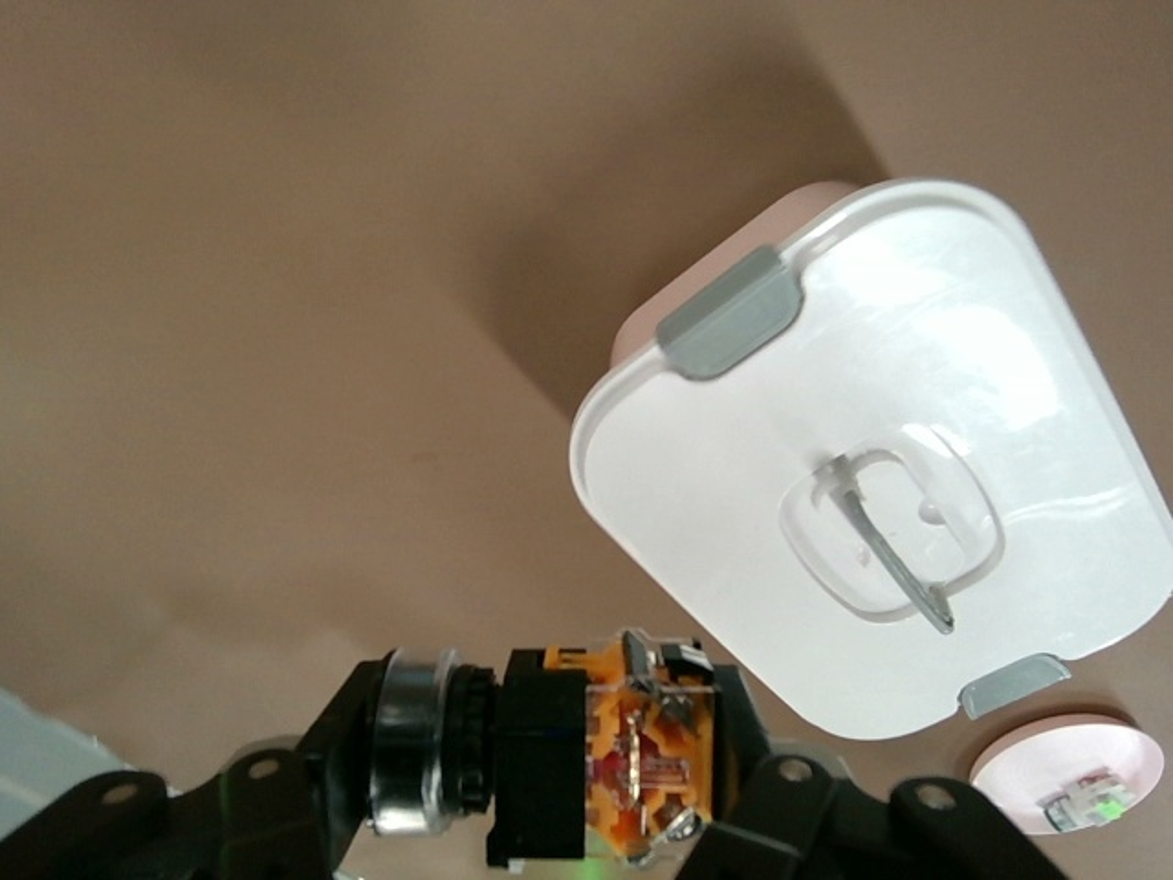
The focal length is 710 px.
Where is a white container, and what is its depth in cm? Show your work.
Position in the image: (866, 453)
Endpoints: (651, 575), (1091, 355)
Span in pixels = √((1091 - 651)² + (575 - 355)²) = 492 px
True span ≈ 23.6 cm
Distance = focal length × true span / span in pixels = 710 × 23.6 / 492 = 34.1 cm
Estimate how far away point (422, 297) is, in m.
0.47
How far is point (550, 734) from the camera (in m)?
0.13
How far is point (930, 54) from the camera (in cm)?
39.4
